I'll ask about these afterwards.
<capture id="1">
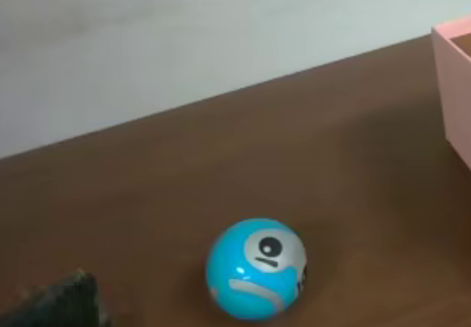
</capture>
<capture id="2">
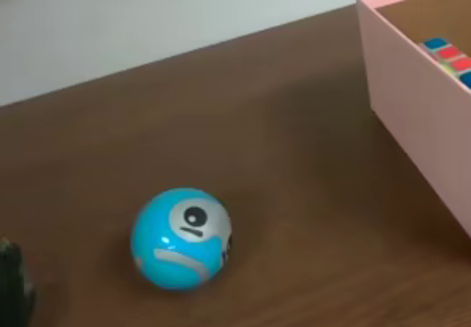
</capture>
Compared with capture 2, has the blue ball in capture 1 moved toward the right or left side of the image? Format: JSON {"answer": "right"}
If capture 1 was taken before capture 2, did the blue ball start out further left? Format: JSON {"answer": "no"}
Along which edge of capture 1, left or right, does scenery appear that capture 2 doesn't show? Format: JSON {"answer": "left"}
